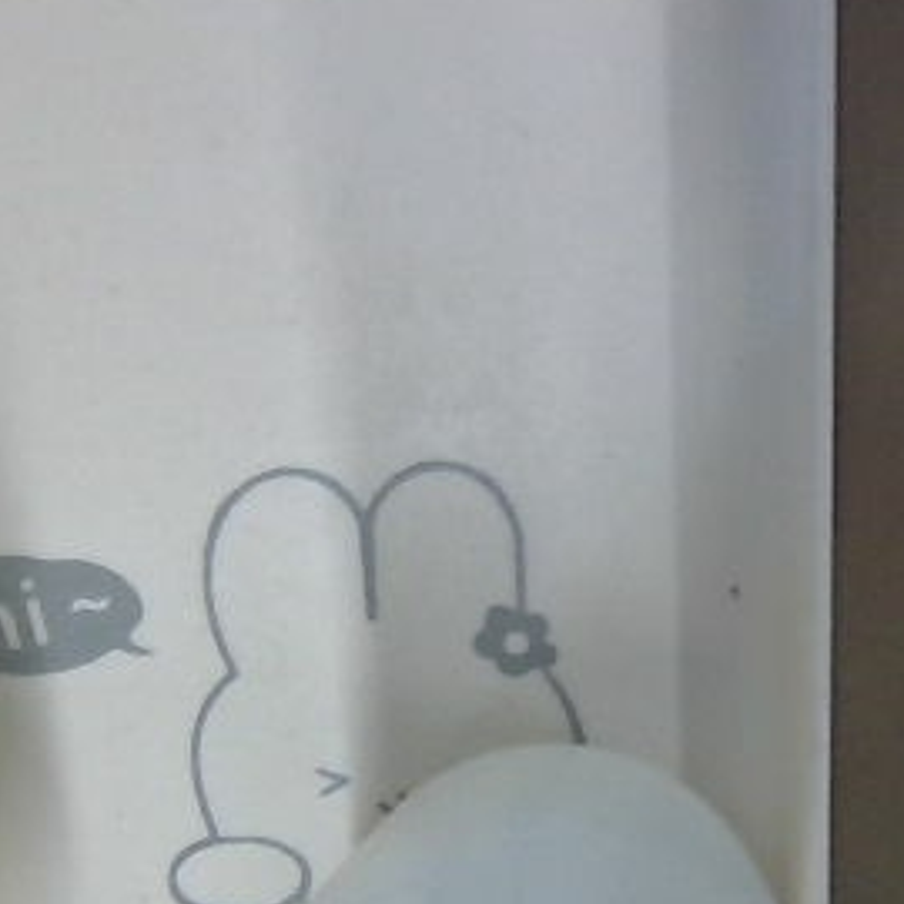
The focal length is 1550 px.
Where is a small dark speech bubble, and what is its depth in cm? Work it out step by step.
Position in the image: (21, 617)
Endpoints: (35, 560), (35, 674)
Apparent size = 674 - 560 = 114 px
Real size ≈ 1.5 cm
Distance from the camera = focal length · real size / apparent size = 1550 · 1.5 / 114 = 20.4 cm
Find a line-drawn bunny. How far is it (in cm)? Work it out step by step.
Position in the image: (380, 634)
Endpoints: (210, 694), (561, 678)
Apparent size = √((561 - 210)² + (694 - 678)²) = 351 px
Real size ≈ 4.7 cm
Distance from the camera = focal length · real size / apparent size = 1550 · 4.7 / 351 = 20.8 cm
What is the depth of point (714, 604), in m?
0.20
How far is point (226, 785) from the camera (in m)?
0.21
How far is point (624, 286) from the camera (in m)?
0.19
